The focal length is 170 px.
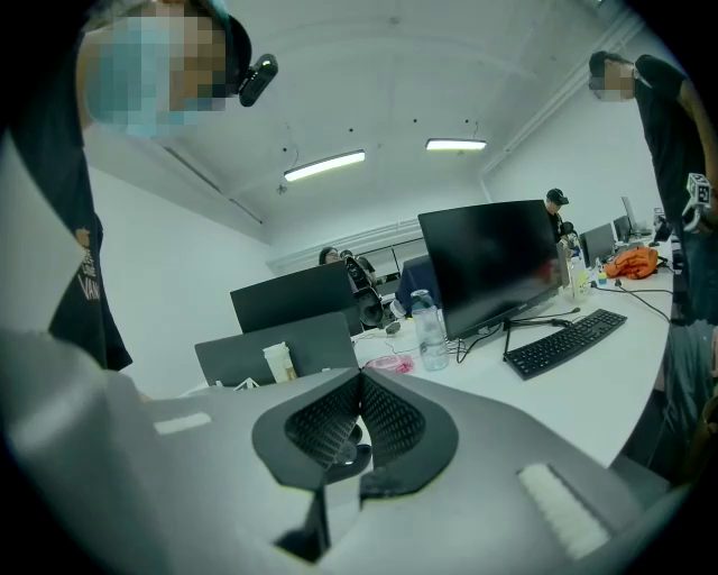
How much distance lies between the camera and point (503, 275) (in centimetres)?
43.4

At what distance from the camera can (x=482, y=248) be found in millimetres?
431

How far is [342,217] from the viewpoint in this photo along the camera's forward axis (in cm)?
325.7

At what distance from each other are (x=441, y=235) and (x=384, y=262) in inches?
127.61

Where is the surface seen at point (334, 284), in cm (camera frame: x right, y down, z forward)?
(-12.6, -0.4, 76.5)

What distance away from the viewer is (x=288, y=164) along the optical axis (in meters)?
2.237

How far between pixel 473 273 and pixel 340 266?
535 millimetres

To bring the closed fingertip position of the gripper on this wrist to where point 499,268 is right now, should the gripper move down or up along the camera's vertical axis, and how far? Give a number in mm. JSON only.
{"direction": "up", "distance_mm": 104}

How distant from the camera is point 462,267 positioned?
1.417 ft

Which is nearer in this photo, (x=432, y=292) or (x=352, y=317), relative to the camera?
(x=352, y=317)

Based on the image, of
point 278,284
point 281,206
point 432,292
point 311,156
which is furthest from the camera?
point 281,206

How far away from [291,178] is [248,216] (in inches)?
61.47

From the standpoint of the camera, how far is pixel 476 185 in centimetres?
297.7

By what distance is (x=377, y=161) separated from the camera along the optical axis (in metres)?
2.669

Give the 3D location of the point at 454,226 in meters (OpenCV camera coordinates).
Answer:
(0.259, -0.166, 0.427)

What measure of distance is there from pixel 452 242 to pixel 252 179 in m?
3.160

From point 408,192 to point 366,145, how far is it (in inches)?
50.57

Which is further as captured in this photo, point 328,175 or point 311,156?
point 328,175

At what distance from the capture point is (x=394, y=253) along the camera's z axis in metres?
3.640

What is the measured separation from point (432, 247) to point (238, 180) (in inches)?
132.92

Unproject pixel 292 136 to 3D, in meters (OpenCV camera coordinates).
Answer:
(-1.003, -2.129, 1.850)

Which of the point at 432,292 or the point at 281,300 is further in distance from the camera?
the point at 432,292

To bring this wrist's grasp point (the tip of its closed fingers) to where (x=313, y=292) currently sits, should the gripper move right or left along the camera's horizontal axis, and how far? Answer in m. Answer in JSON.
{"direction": "left", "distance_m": 0.218}

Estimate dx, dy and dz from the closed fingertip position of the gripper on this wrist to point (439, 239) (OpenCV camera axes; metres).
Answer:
(0.215, -0.177, 0.322)

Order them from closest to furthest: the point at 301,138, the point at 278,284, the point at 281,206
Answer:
the point at 278,284 < the point at 301,138 < the point at 281,206

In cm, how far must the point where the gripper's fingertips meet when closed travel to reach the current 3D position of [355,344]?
91.7

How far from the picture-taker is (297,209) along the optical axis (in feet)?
10.979
